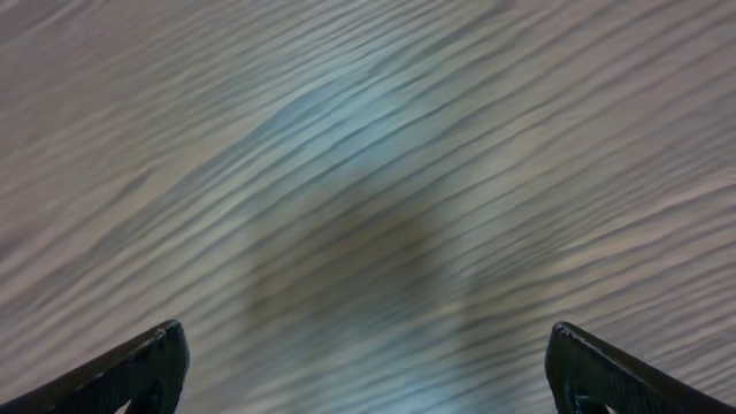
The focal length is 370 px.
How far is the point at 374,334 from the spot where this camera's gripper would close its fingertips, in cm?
9.0

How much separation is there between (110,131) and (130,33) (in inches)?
1.83

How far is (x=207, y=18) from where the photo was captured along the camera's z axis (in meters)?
0.172

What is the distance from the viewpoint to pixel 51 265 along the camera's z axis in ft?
0.589

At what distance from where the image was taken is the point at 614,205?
0.574 ft

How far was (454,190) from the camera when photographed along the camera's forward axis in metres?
0.176

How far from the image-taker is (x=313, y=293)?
0.180 metres

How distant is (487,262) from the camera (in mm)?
177

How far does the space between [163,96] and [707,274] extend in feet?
0.891

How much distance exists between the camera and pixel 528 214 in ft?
0.578

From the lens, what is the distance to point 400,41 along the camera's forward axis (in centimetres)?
17.2

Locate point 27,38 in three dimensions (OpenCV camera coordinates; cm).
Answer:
(-15.8, -7.8, 17.3)

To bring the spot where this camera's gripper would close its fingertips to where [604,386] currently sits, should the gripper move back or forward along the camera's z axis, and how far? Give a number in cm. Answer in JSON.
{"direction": "back", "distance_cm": 2.2}

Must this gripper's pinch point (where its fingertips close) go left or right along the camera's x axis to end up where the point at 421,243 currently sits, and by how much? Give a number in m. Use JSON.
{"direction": "right", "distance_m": 0.027}

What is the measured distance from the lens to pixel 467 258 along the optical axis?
0.582 ft

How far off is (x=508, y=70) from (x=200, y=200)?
157mm

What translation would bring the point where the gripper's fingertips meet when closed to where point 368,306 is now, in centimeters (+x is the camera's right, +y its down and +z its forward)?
(0.2, 1.4, 8.5)

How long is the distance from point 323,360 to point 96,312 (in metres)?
0.114

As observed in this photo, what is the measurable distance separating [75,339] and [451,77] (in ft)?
0.728

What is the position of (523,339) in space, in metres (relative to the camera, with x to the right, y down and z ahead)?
(0.077, 0.065, 0.180)

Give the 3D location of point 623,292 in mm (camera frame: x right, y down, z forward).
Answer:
(125, 42, 178)

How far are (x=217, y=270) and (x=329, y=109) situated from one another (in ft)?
0.307
